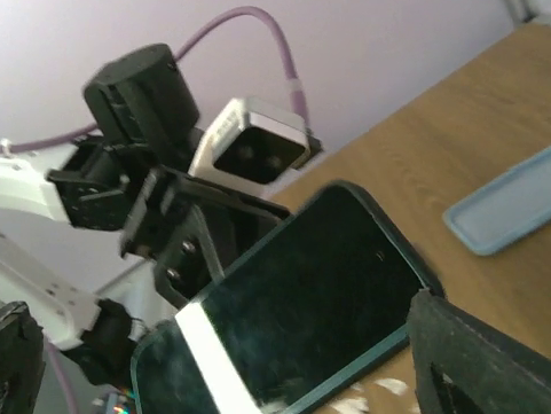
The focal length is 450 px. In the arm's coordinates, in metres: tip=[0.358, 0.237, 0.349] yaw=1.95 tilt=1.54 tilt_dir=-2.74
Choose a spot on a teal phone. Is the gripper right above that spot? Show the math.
Teal phone: at (307, 312)
Spot straight below the gripper: below the picture
Offset right in the picture ≈ -0.008 m
Offset up in the picture ≈ 0.060 m
Picture right, in the arm's axes = (cos(yaw), sin(yaw)) = (cos(1.95), sin(1.95)) = (-0.370, 0.929)
Picture up, in the arm's axes = (-sin(yaw), cos(yaw)) = (-0.929, -0.370)
Move = offset right × picture right + offset up × picture up = -0.008 × (-0.370, 0.929) + 0.060 × (-0.929, -0.370) = (-0.053, -0.030) m
New position = tip + move = (0.358, 0.237) + (-0.053, -0.030) = (0.305, 0.207) m
Length of the move = √((-0.053)² + (-0.030)²) = 0.061 m
Lined up (within 0.02 m)? 0.061 ≥ 0.02, so no
